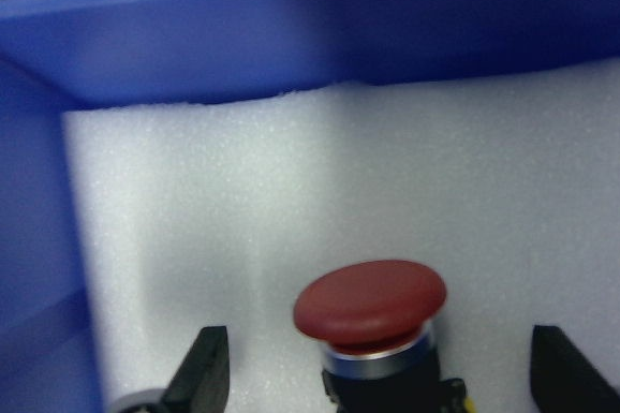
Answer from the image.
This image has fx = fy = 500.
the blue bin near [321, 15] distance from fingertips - 0.10 m.
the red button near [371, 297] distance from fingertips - 0.05 m.
